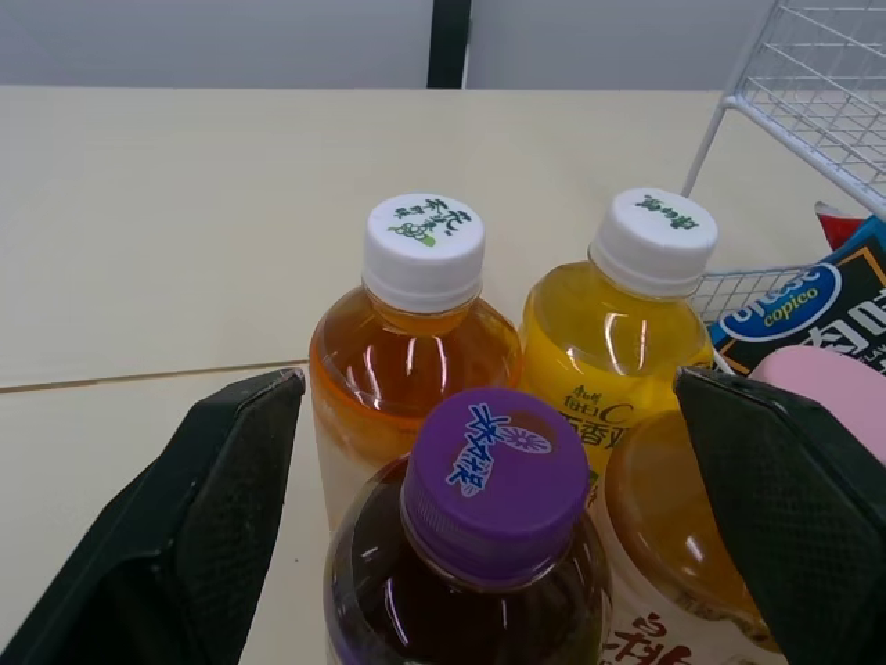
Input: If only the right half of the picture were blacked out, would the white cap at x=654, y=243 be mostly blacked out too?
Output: yes
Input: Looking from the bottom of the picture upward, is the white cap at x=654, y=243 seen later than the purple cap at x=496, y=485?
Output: yes
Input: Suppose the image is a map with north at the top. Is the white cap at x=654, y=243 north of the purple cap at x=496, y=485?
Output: yes
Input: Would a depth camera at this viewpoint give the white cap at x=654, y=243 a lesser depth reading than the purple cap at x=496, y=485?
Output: no
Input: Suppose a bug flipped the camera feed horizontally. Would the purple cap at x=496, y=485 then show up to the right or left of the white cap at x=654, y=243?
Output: right
